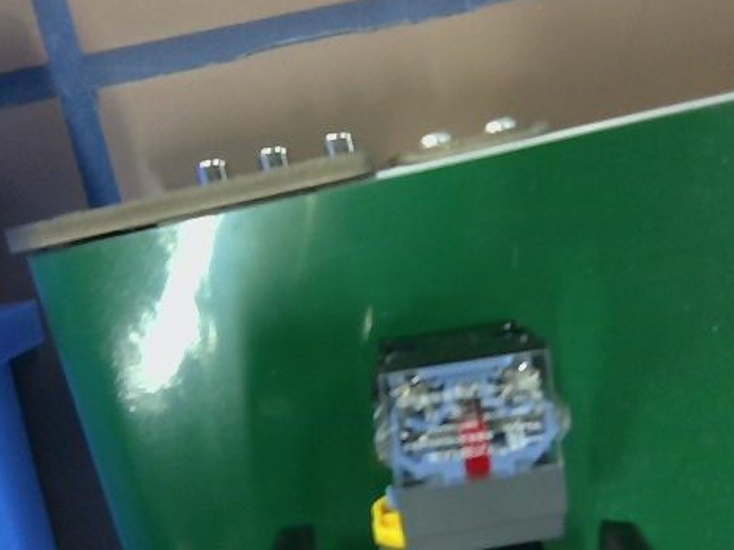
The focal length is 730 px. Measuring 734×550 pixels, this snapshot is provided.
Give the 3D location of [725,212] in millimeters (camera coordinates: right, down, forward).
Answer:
(79, -14, 158)

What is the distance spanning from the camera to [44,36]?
0.707 ft

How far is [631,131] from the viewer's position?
15.6 centimetres

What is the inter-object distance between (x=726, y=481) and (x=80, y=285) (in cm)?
15.3

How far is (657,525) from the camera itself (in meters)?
0.166

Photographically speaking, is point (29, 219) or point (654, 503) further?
point (29, 219)

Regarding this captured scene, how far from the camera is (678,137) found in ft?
0.510

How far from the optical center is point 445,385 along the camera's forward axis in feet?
0.461

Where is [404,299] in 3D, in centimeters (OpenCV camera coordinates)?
(0.8, 0.5, 16.1)

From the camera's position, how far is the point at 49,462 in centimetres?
23.4

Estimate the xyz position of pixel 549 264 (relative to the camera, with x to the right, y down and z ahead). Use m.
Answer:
(0.040, -0.002, 0.160)

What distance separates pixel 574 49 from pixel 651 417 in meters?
0.113

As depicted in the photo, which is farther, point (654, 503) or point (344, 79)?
point (344, 79)

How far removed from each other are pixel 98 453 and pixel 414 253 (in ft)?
0.277

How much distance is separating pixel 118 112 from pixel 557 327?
14.2 centimetres

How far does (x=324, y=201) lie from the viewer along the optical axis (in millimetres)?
158

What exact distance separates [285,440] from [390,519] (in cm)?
3.4

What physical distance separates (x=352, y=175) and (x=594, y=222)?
54mm

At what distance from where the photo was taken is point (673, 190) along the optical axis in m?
0.158

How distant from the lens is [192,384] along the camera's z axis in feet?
0.535

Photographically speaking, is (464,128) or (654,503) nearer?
(654,503)
